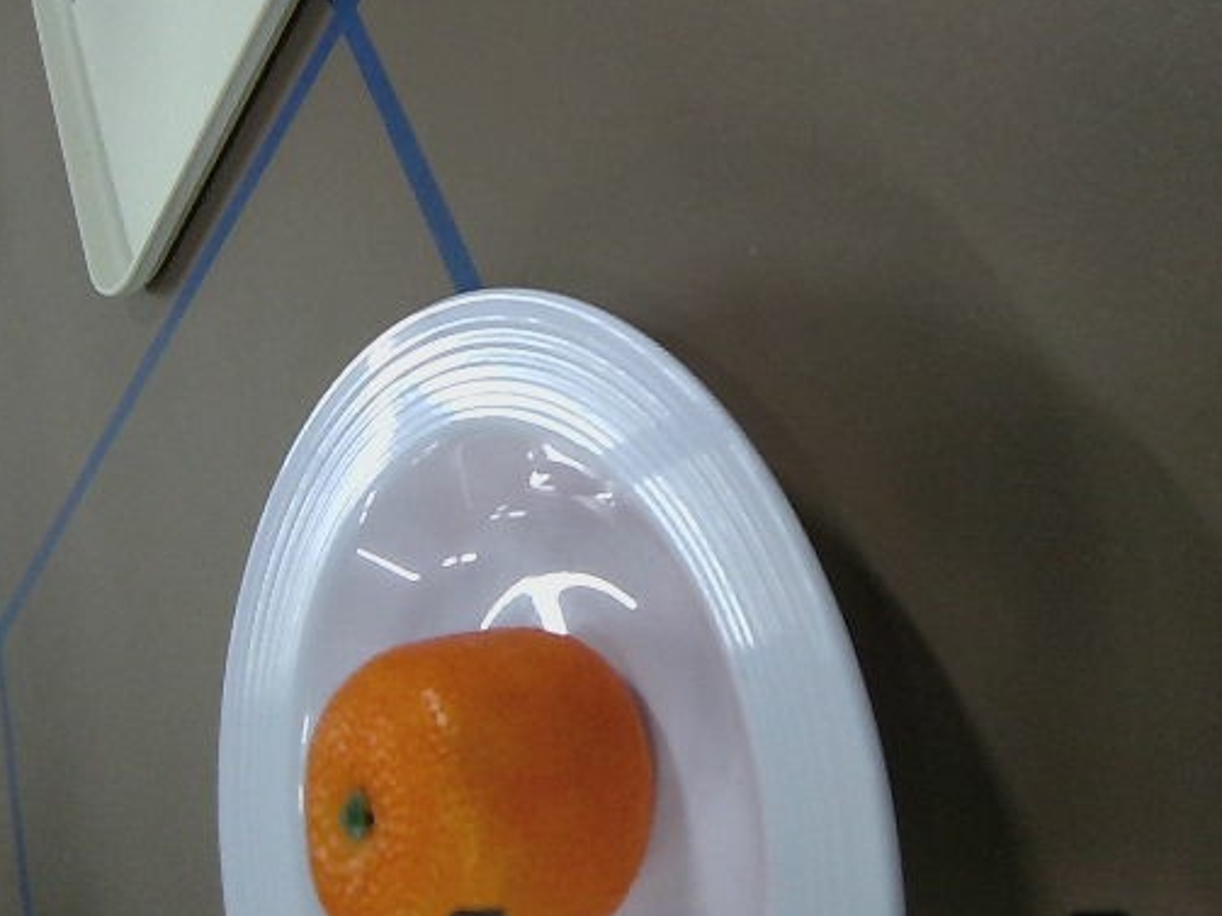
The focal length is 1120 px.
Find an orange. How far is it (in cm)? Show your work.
Pixel: (479, 776)
Endpoints: (307, 775), (652, 775)
Apparent span = 652 − 307 = 345 px
Actual span ≈ 6.7 cm
Depth = focal length × actual span ÷ apparent span = 1120 × 6.7 ÷ 345 = 21.8 cm
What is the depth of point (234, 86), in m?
0.41
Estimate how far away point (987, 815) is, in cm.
19.4
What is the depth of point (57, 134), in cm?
58.3
